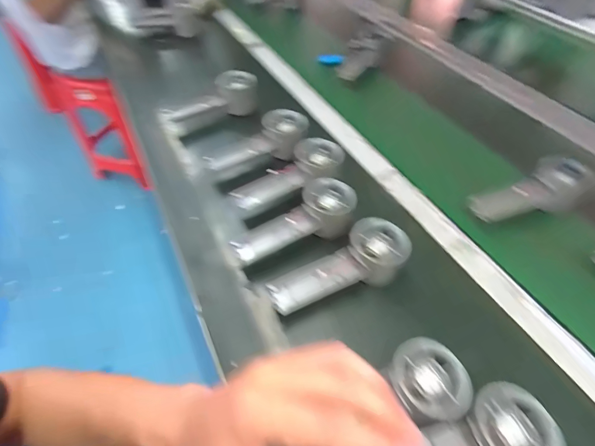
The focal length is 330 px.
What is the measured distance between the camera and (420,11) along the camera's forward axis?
1276 mm

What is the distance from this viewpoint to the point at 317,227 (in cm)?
40.1

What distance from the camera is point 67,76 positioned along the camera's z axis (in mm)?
1038

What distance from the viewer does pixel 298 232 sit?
1.319 feet

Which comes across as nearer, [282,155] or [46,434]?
[46,434]

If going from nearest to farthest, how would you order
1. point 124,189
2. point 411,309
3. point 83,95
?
1. point 411,309
2. point 83,95
3. point 124,189

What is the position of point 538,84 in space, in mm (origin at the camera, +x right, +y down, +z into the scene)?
(844, -484, 1149)

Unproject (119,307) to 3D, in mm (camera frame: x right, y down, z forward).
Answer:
(-732, 350, 1354)

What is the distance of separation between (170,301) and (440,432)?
1.306m

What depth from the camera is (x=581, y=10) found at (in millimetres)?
829

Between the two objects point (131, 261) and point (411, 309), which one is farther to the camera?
point (131, 261)

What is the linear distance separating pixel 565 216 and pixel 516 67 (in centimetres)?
90.5

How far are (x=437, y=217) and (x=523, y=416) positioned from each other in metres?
0.249

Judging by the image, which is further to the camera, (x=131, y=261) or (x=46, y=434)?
(x=131, y=261)

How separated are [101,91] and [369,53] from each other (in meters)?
0.905

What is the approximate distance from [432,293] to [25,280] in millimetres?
1412

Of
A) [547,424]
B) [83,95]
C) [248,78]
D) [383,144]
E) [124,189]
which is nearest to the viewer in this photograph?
[547,424]

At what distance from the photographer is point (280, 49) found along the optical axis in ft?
3.342

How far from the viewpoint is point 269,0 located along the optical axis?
0.825 meters

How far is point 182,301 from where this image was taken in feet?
4.569

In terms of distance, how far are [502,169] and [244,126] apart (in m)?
0.570

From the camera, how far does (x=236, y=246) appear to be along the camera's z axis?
39.6 centimetres

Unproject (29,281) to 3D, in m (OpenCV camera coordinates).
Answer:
(-0.988, 0.217, 1.212)
